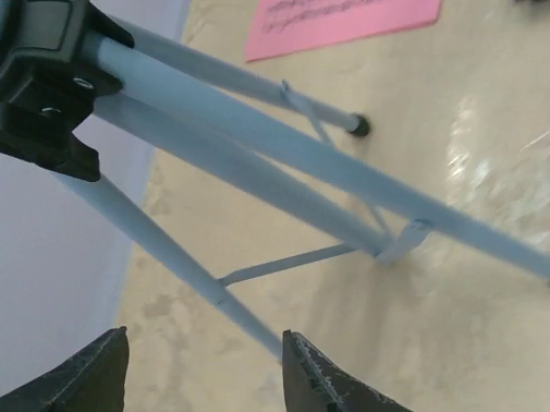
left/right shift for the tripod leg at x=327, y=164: Right 4.6 centimetres
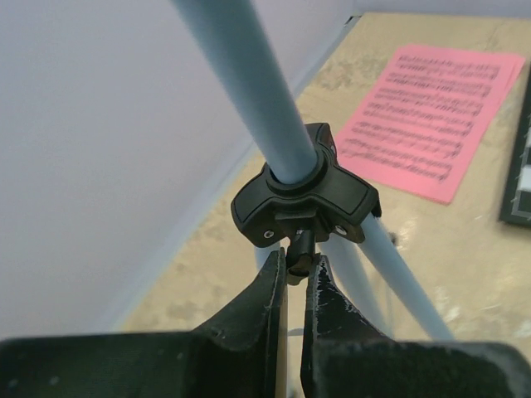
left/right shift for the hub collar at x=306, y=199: Right 0.3 centimetres
